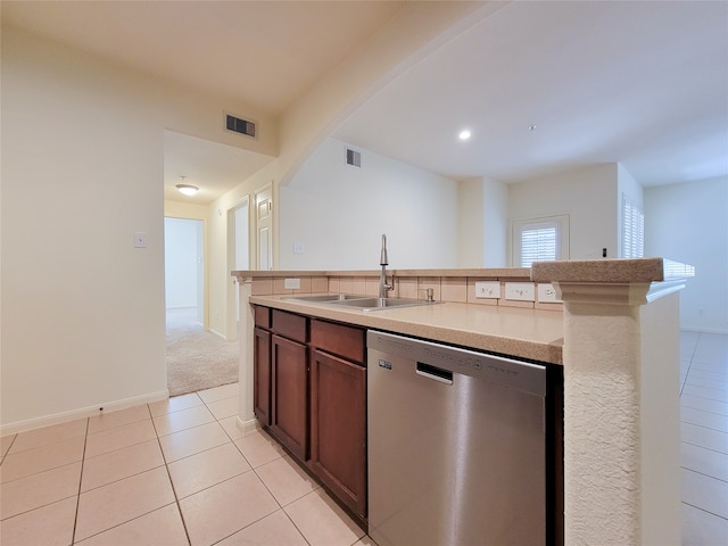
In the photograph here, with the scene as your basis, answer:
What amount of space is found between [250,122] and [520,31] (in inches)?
99.1

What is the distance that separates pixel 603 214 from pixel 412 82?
380 centimetres

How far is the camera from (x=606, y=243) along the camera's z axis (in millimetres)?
4578

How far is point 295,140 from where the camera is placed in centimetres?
308

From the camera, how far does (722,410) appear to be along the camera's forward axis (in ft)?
7.42

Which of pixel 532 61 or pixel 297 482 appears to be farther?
pixel 532 61

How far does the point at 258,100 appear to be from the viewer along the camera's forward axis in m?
3.08

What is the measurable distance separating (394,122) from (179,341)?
4.24 metres

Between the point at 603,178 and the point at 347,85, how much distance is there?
14.3 ft

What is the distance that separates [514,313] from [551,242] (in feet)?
15.9

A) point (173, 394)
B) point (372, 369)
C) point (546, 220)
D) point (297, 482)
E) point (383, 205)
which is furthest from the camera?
point (546, 220)

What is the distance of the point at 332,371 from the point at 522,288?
906mm

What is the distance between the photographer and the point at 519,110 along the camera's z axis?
10.3ft

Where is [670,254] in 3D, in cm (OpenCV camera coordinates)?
(554, -34, 553)

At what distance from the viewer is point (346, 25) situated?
217 cm

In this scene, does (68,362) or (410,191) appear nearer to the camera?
(68,362)

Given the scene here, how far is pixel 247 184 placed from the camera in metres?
4.07

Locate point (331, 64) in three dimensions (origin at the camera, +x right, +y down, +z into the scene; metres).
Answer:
(-0.27, -1.75, 2.57)

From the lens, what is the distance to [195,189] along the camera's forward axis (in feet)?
13.9

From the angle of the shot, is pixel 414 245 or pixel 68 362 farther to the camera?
pixel 414 245

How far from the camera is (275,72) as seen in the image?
266 centimetres

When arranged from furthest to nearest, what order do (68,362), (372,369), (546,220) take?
(546,220) > (68,362) > (372,369)

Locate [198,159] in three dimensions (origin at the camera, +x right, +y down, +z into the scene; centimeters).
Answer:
(-181, -124, 335)
